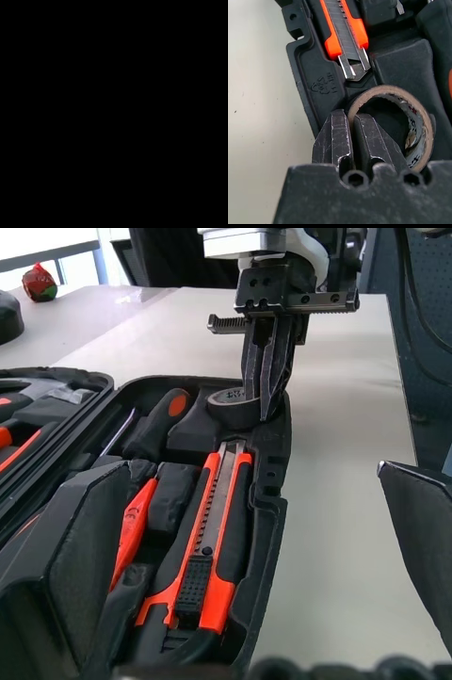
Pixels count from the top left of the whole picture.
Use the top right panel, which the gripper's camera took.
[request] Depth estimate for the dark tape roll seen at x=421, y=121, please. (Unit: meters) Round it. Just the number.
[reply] 0.10
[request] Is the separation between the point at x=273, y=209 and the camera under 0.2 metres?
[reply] Yes.
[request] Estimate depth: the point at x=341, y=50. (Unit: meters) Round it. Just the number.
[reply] 0.11
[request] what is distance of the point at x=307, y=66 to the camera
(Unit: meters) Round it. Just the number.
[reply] 0.11
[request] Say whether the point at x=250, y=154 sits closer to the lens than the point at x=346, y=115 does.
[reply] No.
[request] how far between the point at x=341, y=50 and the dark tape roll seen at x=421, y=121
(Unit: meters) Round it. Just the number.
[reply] 0.06
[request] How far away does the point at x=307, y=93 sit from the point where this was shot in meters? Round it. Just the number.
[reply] 0.11
